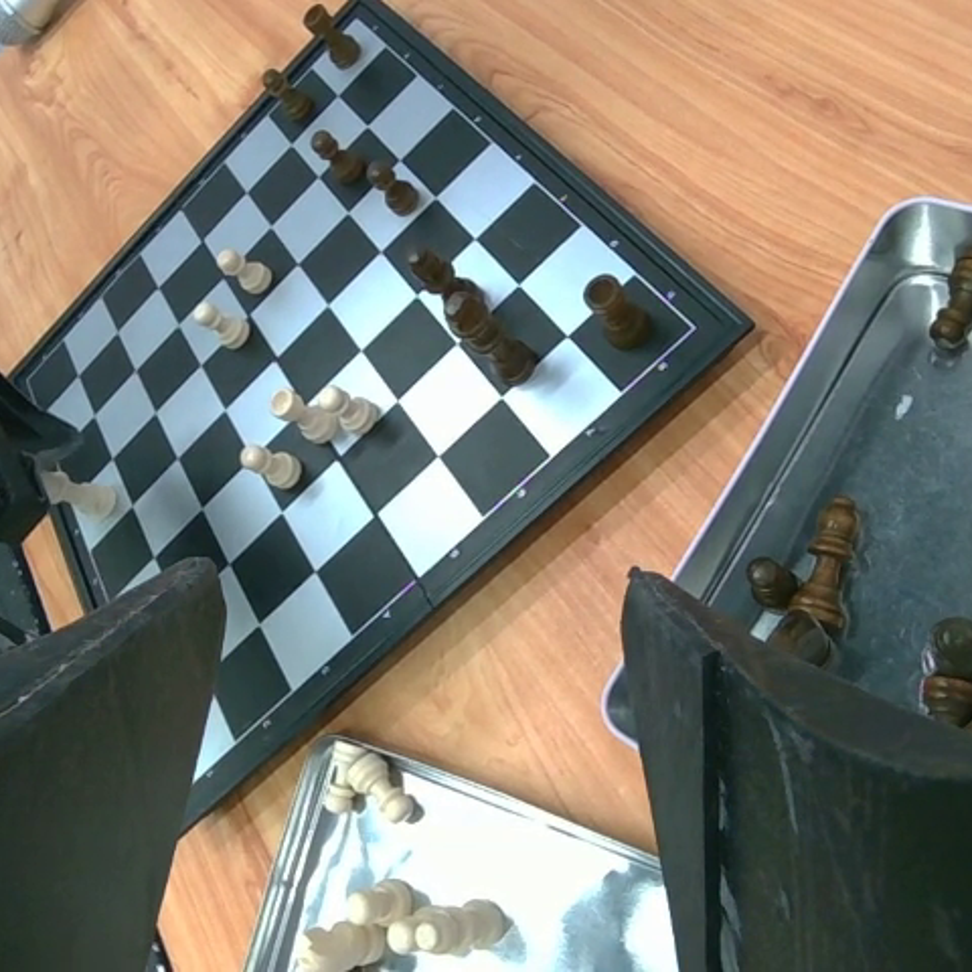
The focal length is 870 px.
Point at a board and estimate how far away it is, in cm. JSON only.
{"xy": [345, 551], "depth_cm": 36.6}
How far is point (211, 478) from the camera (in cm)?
41.8
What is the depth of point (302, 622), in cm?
36.6
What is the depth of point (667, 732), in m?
0.12
